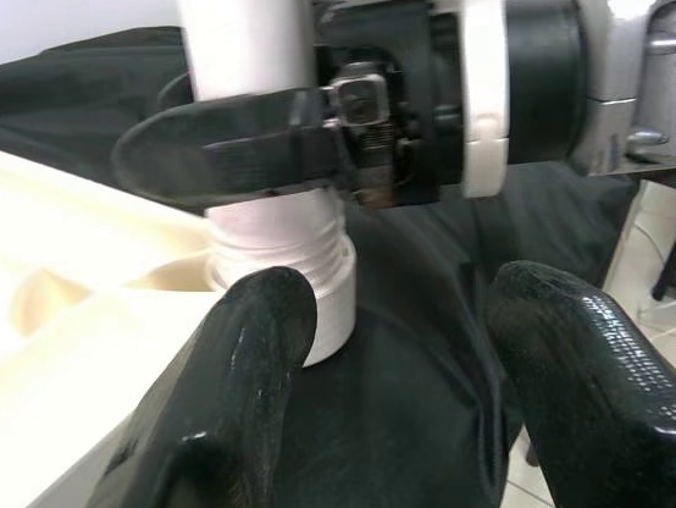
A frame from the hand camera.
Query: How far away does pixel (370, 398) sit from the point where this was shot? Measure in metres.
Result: Looks like 0.167 m.
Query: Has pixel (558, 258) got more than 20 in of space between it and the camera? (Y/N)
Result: N
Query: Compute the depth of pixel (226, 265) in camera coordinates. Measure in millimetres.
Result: Around 166 mm.
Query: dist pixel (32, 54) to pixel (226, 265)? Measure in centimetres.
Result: Roughly 49.5 cm.
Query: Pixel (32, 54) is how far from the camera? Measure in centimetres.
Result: I'd estimate 52.0 cm.
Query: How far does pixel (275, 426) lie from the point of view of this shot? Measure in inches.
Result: Maybe 2.7 in.
